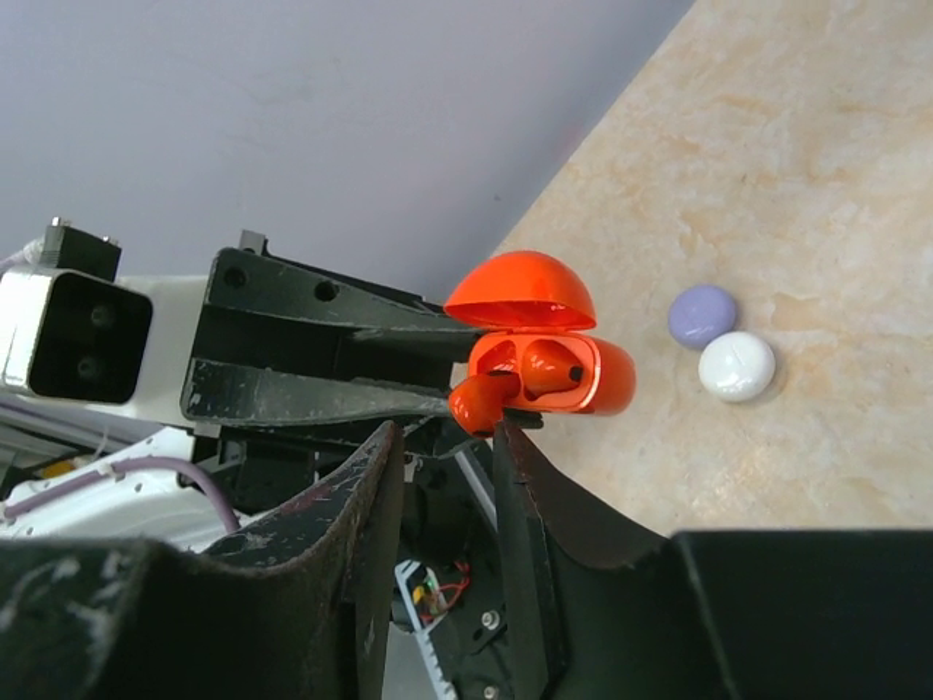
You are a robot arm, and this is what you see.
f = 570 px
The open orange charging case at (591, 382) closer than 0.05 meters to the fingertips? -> yes
